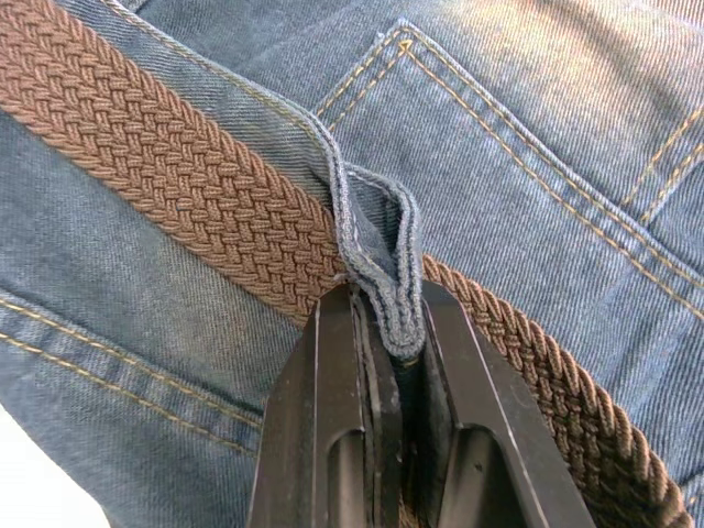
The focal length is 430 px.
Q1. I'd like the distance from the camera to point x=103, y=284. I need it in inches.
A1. Roughly 4.3 inches

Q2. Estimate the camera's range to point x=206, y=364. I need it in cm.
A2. Roughly 10.4 centimeters

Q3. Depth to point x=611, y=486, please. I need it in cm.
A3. Roughly 8.0 centimeters

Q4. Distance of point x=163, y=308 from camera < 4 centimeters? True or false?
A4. False

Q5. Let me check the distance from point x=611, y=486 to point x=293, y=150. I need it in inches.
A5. Roughly 4.0 inches

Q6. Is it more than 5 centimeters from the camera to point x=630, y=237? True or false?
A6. True

